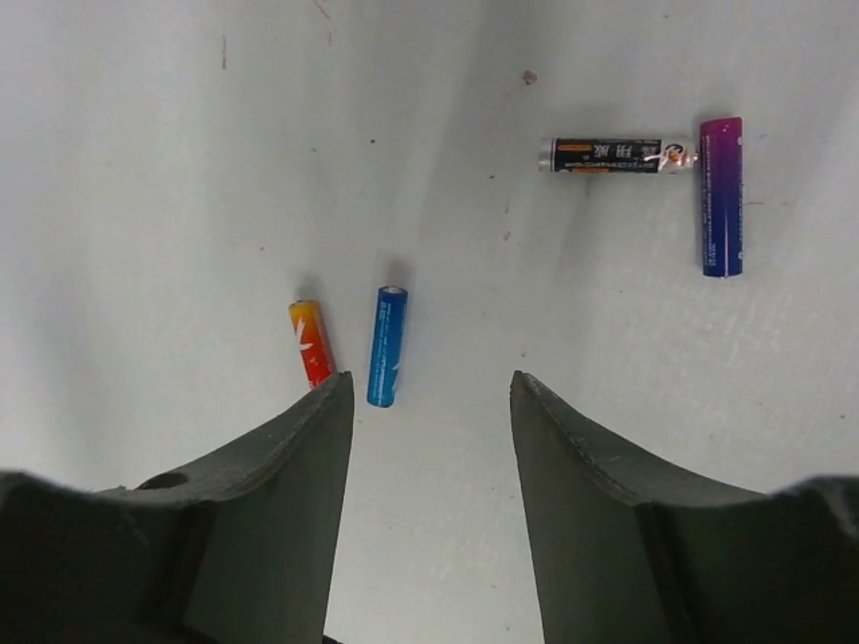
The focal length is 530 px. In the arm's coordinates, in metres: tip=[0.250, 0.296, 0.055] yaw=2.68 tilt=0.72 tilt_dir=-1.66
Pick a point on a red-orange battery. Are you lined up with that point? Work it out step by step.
Red-orange battery: pixel (312, 344)
Going straight down, the gripper lands at: (464, 350)
Gap right in the picture ≈ -0.056 m
Gap up in the picture ≈ 0.000 m
Picture right, in the arm's axes = (cos(yaw), sin(yaw)) = (cos(2.68), sin(2.68)) = (-0.895, 0.445)
Picture up, in the arm's axes = (-sin(yaw), cos(yaw)) = (-0.445, -0.895)
Move = gap right × picture right + gap up × picture up = -0.056 × (-0.895, 0.445) + 0.000 × (-0.445, -0.895) = (0.050, -0.025) m
Goal = tip + move = (0.250, 0.296) + (0.050, -0.025) = (0.300, 0.271) m
Distance to move = √(0.050² + (-0.025)²) = 0.056 m
Lined up (within 0.02 m)? 0.056 ≥ 0.02, so no
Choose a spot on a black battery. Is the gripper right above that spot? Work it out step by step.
Black battery: pixel (611, 154)
Going straight down, the gripper lands at: (464, 350)
Gap right in the picture ≈ 0.045 m
Gap up in the picture ≈ 0.063 m
Picture right, in the arm's axes = (cos(yaw), sin(yaw)) = (cos(2.68), sin(2.68)) = (-0.895, 0.445)
Picture up, in the arm's axes = (-sin(yaw), cos(yaw)) = (-0.445, -0.895)
Move = gap right × picture right + gap up × picture up = 0.045 × (-0.895, 0.445) + 0.063 × (-0.445, -0.895) = (-0.068, -0.036) m
Goal = tip + move = (0.250, 0.296) + (-0.068, -0.036) = (0.182, 0.260) m
Distance to move = √((-0.068)² + (-0.036)²) = 0.077 m
Lined up (within 0.02 m)? 0.077 ≥ 0.02, so no
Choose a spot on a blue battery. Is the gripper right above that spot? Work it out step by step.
Blue battery: pixel (387, 345)
Going straight down, the gripper lands at: (464, 350)
Gap right in the picture ≈ -0.025 m
Gap up in the picture ≈ 0.002 m
Picture right, in the arm's axes = (cos(yaw), sin(yaw)) = (cos(2.68), sin(2.68)) = (-0.895, 0.445)
Picture up, in the arm's axes = (-sin(yaw), cos(yaw)) = (-0.445, -0.895)
Move = gap right × picture right + gap up × picture up = -0.025 × (-0.895, 0.445) + 0.002 × (-0.445, -0.895) = (0.021, -0.013) m
Goal = tip + move = (0.250, 0.296) + (0.021, -0.013) = (0.271, 0.283) m
Distance to move = √(0.021² + (-0.013)²) = 0.025 m
Lined up (within 0.02 m)? 0.025 ≥ 0.02, so no
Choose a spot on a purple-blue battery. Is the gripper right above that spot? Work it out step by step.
Purple-blue battery: pixel (721, 196)
Going straight down, the gripper lands at: (464, 350)
Gap right in the picture ≈ 0.074 m
Gap up in the picture ≈ 0.051 m
Picture right, in the arm's axes = (cos(yaw), sin(yaw)) = (cos(2.68), sin(2.68)) = (-0.895, 0.445)
Picture up, in the arm's axes = (-sin(yaw), cos(yaw)) = (-0.445, -0.895)
Move = gap right × picture right + gap up × picture up = 0.074 × (-0.895, 0.445) + 0.051 × (-0.445, -0.895) = (-0.089, -0.013) m
Goal = tip + move = (0.250, 0.296) + (-0.089, -0.013) = (0.161, 0.283) m
Distance to move = √((-0.089)² + (-0.013)²) = 0.090 m
Lined up (within 0.02 m)? 0.090 ≥ 0.02, so no
